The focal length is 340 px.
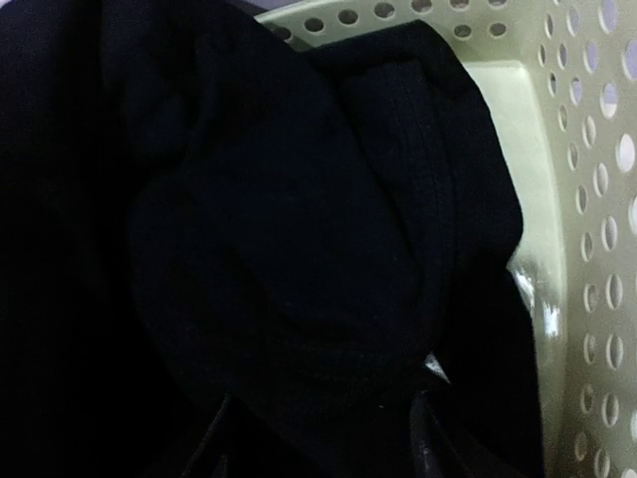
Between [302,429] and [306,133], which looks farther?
[306,133]

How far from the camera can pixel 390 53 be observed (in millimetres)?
108

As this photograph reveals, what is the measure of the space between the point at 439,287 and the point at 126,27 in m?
0.15

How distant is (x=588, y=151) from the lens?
0.260 ft

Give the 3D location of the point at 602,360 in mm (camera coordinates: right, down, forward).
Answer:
(80, 35, 68)

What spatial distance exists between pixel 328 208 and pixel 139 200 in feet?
0.23

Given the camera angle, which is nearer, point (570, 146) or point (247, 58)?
point (570, 146)

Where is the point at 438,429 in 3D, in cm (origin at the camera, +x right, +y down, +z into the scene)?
(2.8, 4.5, 6.8)

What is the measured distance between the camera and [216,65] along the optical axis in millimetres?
110

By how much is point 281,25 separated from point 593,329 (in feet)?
0.49

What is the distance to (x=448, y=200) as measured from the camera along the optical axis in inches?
3.99

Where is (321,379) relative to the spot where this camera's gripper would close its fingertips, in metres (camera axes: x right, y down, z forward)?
(-0.001, -0.010, 0.002)

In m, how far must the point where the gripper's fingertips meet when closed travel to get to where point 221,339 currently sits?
0.04

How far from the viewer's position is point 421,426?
0.257 ft

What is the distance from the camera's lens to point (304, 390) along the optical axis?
0.10 metres

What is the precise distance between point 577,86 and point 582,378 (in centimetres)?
9.2

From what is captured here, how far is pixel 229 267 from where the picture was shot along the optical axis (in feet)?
0.37

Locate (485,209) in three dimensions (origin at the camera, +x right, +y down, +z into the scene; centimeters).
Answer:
(5.5, -0.9, 10.5)

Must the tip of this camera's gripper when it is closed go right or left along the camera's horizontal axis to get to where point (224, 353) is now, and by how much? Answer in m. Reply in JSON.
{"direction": "left", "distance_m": 0.031}

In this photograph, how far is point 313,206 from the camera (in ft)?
0.37

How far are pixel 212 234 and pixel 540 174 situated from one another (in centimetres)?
12.5

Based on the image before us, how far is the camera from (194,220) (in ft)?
0.38

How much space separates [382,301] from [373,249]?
0.02 meters

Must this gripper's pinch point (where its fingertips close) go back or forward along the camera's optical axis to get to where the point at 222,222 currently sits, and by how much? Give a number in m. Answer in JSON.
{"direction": "forward", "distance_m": 0.022}
